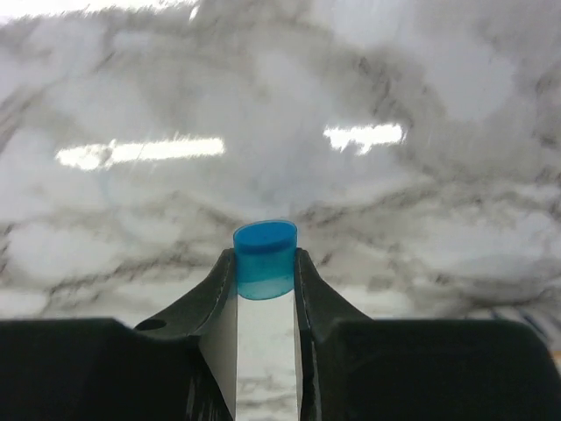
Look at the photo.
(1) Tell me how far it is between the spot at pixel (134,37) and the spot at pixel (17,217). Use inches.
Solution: 4.9
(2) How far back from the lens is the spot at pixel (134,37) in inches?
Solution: 5.3
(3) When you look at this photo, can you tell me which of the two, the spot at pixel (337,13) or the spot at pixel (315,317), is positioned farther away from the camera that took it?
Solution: spot at pixel (337,13)
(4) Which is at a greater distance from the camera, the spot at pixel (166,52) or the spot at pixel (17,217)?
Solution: spot at pixel (17,217)
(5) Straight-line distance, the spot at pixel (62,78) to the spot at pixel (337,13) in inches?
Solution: 4.6
